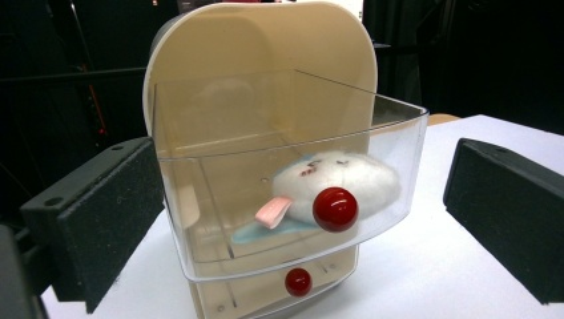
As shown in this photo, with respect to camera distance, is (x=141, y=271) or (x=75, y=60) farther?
(x=75, y=60)

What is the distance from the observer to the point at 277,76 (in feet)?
0.944

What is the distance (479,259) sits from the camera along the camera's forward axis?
26.2 centimetres

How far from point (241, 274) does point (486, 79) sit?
1554 millimetres

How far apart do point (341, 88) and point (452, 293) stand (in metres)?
0.188

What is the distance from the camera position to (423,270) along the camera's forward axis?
254 millimetres

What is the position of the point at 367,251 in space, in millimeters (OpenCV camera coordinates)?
(83, 89, 279)

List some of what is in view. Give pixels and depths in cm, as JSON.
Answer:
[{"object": "white plush toy", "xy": [335, 181], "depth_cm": 11.2}, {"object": "smaller red knob", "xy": [299, 282], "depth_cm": 17.8}]

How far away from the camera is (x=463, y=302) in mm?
223

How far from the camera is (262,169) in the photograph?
3.99 inches

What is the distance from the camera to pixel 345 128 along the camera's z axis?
204 millimetres

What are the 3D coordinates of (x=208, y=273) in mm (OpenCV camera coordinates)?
(-31, 48, 121)

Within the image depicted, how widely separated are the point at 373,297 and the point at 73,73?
3.842 ft

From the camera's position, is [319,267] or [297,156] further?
[319,267]

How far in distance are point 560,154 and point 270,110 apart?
0.477 metres

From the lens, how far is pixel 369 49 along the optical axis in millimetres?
164

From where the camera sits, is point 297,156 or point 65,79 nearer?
point 297,156

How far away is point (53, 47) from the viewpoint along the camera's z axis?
3.883 ft
